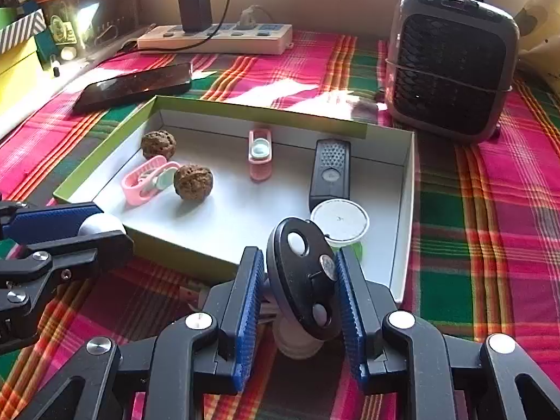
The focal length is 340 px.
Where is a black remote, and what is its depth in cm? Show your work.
Location: (329, 182)
Edges: (312, 174), (349, 175)
Apparent span = √((349 − 312)² + (175 − 174)²) = 37 px
Physical span ≈ 2.6 cm
Distance = focal length × physical span ÷ apparent span = 340 × 2.6 ÷ 37 = 23.9 cm
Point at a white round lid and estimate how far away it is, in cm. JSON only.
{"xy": [341, 219], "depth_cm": 18.8}
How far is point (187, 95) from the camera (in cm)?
36.8
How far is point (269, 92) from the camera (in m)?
0.364
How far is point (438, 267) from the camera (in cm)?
19.7
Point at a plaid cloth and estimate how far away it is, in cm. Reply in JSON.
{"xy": [525, 245], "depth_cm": 20.4}
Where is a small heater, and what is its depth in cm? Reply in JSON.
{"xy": [453, 47], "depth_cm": 24.4}
